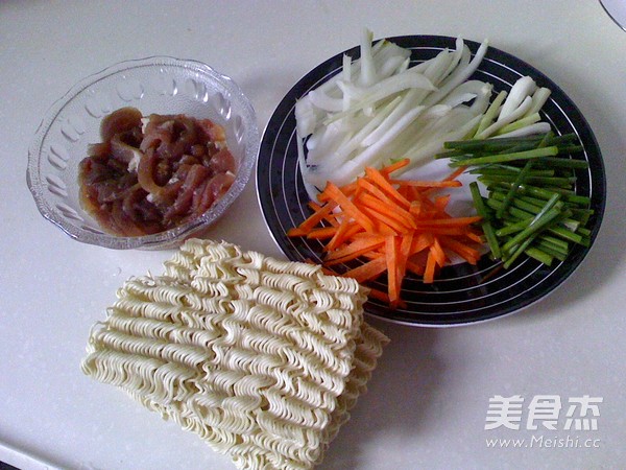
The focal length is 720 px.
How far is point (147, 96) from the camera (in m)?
0.47
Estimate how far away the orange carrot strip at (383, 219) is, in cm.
39.7
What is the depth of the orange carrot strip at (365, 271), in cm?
40.1
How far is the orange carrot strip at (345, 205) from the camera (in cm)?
40.8
